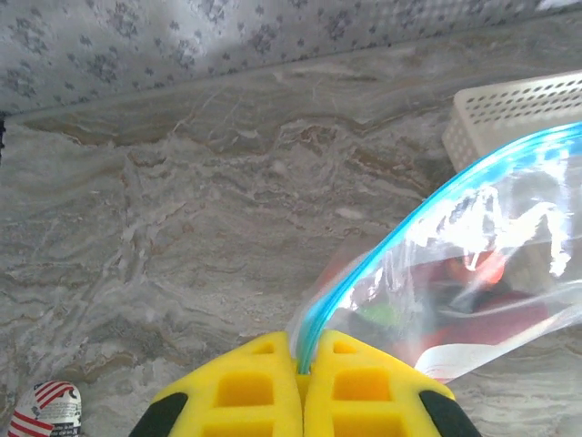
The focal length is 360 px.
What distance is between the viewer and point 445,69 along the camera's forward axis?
1.775 feet

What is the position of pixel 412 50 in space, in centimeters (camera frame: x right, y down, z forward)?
(18.4, -26.5, 55.8)

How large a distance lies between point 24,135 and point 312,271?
45.0cm

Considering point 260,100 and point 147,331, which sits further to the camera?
point 260,100

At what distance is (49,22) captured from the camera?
1.413 ft

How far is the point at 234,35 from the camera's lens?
0.51 metres

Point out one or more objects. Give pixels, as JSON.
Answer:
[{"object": "zipper", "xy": [403, 224]}]

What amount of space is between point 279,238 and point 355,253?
0.09 m

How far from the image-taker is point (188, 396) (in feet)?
0.20

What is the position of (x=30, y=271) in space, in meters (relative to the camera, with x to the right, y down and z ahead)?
(-0.316, 0.063, 0.420)

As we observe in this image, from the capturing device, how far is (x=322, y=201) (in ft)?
1.49

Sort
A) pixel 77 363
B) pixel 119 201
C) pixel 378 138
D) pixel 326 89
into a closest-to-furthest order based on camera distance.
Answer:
pixel 77 363 → pixel 119 201 → pixel 378 138 → pixel 326 89

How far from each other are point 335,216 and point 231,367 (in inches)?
14.95

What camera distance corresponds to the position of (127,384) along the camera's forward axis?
0.37 metres

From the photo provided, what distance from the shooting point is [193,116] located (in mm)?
509

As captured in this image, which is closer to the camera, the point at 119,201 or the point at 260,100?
the point at 119,201

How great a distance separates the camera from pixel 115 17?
1.458 ft

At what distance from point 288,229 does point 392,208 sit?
133 mm
